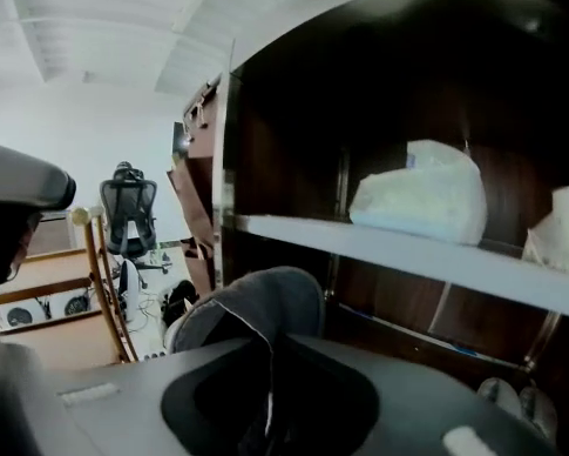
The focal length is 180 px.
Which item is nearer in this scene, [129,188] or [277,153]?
[277,153]

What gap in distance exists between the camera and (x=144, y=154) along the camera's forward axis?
2.204m

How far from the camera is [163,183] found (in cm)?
248.1

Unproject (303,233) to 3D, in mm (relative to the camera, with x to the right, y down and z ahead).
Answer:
(20, 6, 191)

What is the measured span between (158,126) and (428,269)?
3.454 meters

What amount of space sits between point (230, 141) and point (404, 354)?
0.590m

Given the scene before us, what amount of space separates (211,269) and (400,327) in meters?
0.557

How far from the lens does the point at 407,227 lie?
0.532ft

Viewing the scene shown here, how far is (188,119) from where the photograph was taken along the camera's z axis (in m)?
0.386

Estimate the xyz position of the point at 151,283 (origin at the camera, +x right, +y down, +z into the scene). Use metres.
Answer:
(-1.300, 0.524, 1.423)

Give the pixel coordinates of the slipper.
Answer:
[255,301]

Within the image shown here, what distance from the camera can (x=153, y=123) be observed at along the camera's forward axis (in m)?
2.210

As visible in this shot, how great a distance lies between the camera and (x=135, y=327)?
82.7cm

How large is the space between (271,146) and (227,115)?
0.349 feet

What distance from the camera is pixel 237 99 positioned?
9.88 inches

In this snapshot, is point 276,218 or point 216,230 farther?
point 216,230

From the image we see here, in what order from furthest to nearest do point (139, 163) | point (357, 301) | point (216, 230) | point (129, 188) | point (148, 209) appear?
point (139, 163), point (148, 209), point (129, 188), point (357, 301), point (216, 230)

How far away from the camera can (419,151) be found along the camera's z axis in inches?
15.98
